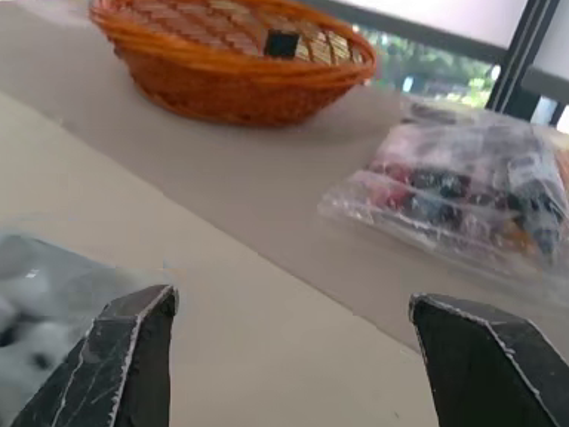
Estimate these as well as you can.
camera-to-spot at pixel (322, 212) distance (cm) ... 41.1
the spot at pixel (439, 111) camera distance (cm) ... 52.6
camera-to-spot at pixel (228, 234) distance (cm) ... 38.1
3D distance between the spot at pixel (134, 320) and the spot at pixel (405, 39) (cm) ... 84.8
